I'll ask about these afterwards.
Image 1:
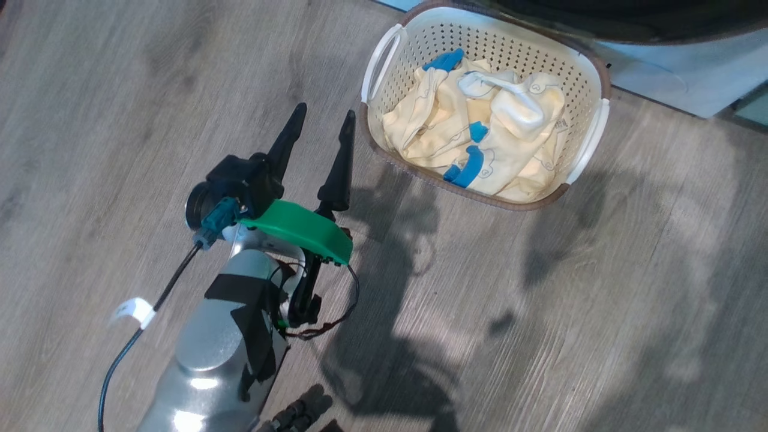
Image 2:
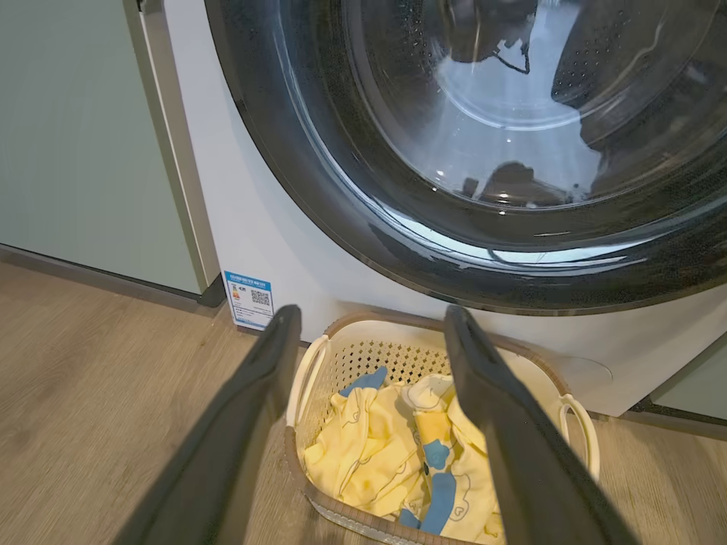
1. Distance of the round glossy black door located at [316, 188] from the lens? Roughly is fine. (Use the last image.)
approximately 35 cm
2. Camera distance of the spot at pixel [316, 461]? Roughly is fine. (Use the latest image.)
approximately 41 cm
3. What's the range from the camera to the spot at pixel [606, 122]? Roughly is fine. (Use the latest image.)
approximately 30 cm
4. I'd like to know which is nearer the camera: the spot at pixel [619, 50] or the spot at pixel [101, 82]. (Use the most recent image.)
the spot at pixel [619, 50]
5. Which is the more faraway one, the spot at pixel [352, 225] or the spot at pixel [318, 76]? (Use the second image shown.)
the spot at pixel [352, 225]
